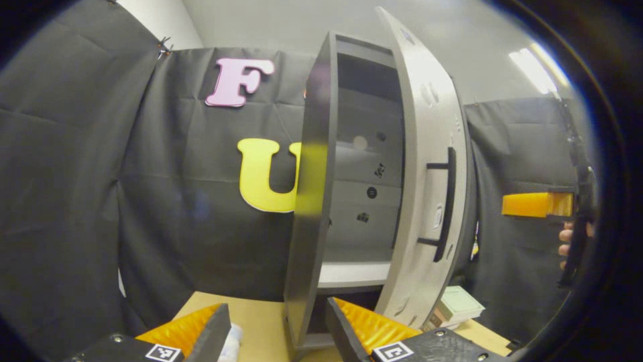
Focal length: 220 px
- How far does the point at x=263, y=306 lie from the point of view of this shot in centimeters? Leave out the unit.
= 69.1
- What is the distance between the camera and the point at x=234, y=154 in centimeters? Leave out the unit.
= 77.9
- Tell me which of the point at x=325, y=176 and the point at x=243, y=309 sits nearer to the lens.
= point at x=325, y=176
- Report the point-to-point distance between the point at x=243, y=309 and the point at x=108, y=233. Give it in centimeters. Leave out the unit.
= 63.5
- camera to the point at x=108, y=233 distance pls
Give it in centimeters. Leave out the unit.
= 47.3
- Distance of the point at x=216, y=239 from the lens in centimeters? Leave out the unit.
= 71.9
